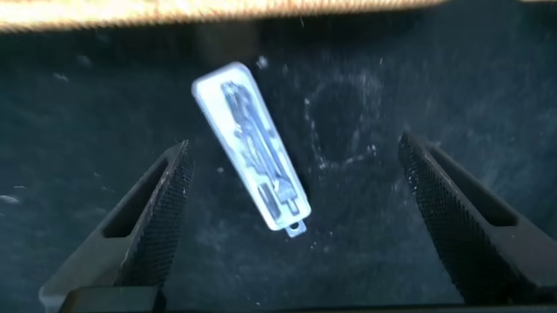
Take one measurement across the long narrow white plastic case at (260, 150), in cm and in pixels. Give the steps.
Actual span ≈ 3.6 cm
Edge pixels: (233, 164), (281, 140)
Apparent span = sqrt((281 - 233)^2 + (164 - 140)^2) = 54 px
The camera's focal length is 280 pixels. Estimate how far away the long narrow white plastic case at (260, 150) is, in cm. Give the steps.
Distance = focal length * actual span / apparent span = 280 * 3.6 / 54 = 18.7 cm
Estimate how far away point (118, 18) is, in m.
0.15
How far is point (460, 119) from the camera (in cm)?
23.1
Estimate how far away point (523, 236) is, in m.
0.07
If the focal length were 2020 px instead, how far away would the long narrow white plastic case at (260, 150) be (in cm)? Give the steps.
Distance = focal length * actual span / apparent span = 2020 * 3.6 / 54 = 134.7 cm
